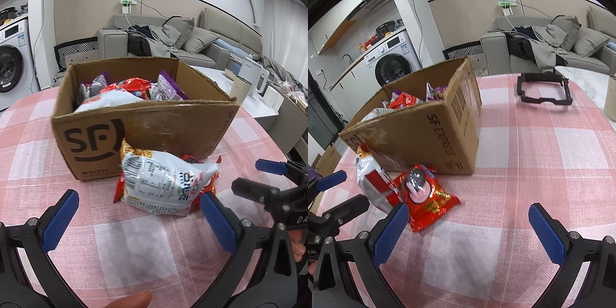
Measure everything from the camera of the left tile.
Of the grey fabric sofa at column 195, row 59 and the white packet at column 162, row 187, which has the smaller depth? the white packet
For pixel column 88, row 220 and pixel column 218, row 98, whose distance to the camera is larger? pixel column 218, row 98
Which one is closer to the lens, the white kettle at column 255, row 78 or pixel column 190, row 224, in this image? pixel column 190, row 224
Tell me how far into the scene pixel column 157, row 153 sits, measured from the camera. (in mm) No need to be exact. Say it as you would aloud. one hundred fifty-nine millimetres
Pixel column 258, row 100 — depth? (in mm) No need to be exact. Say it as you would aloud. nine hundred thirty-eight millimetres
Check: pixel column 157, row 35 nearer than 1000 millimetres to camera? Return a boolean. false
From where this photo was taken, how far away is pixel column 143, row 102? (in mm) No need to be exact. Say it as you would aloud. one hundred thirty-nine millimetres
